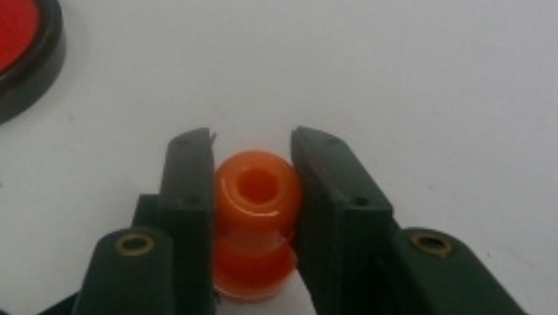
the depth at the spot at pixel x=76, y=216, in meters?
0.12

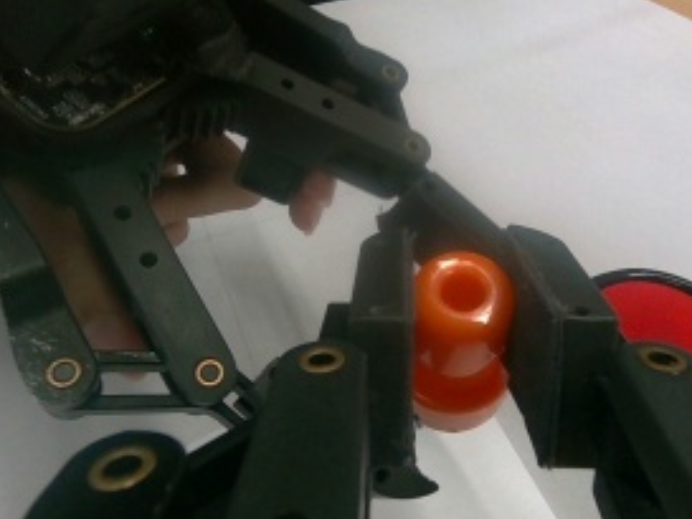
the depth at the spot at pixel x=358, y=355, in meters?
0.07

